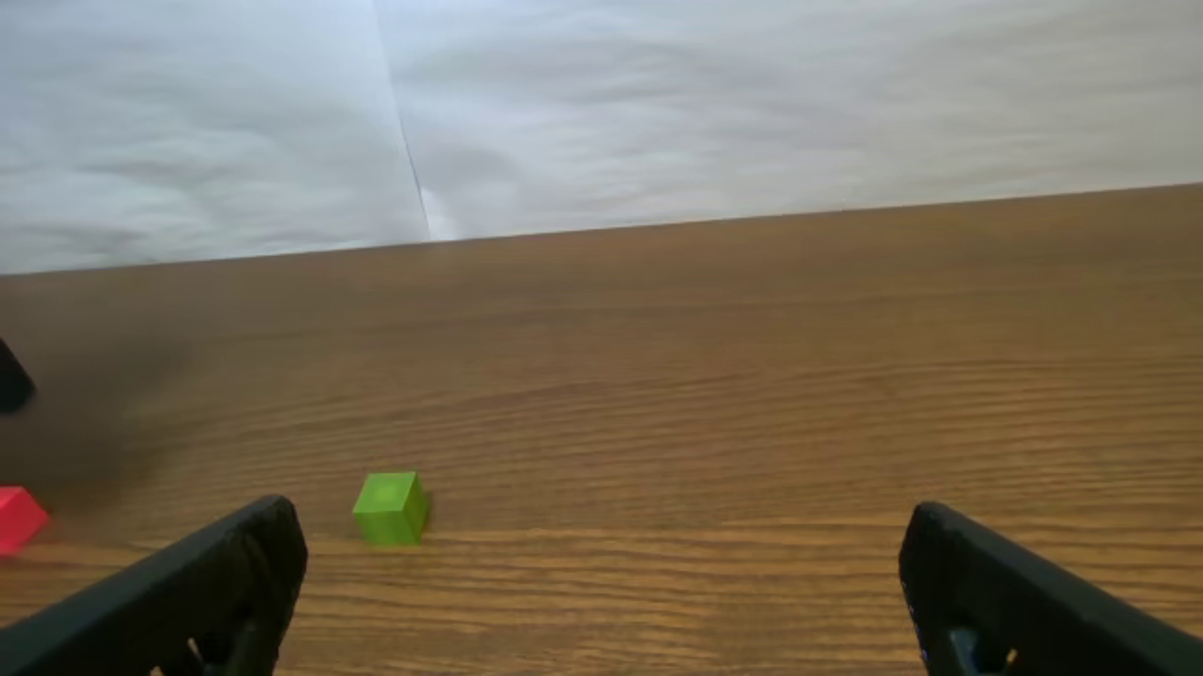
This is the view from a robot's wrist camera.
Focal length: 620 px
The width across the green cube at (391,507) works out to 0.036 m.
